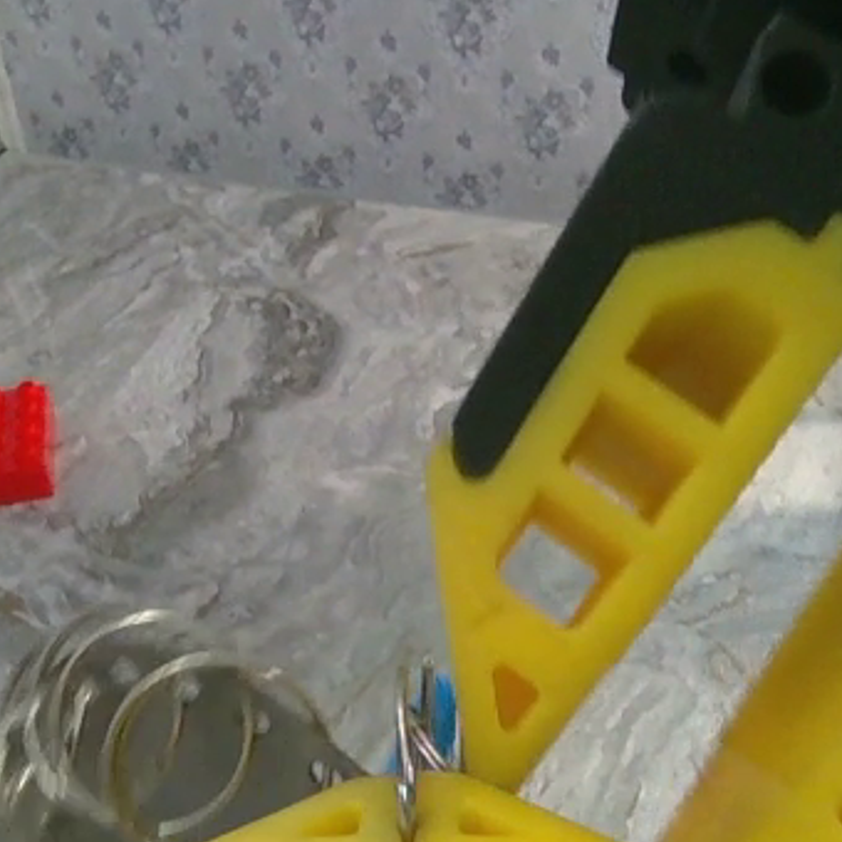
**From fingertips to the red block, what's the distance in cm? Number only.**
36.9

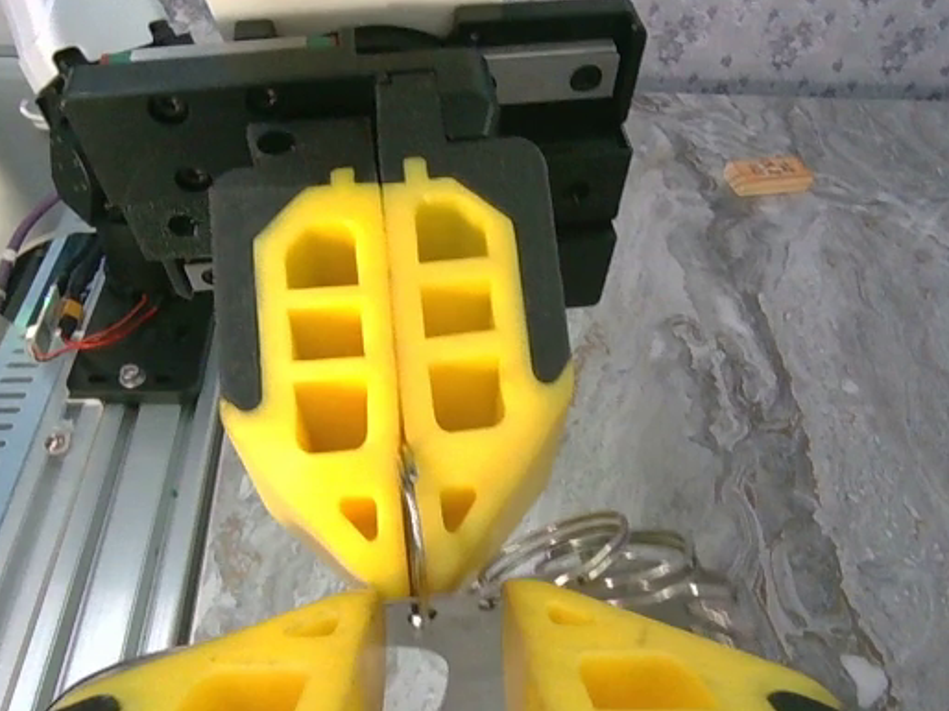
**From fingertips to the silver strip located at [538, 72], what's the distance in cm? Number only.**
9.5

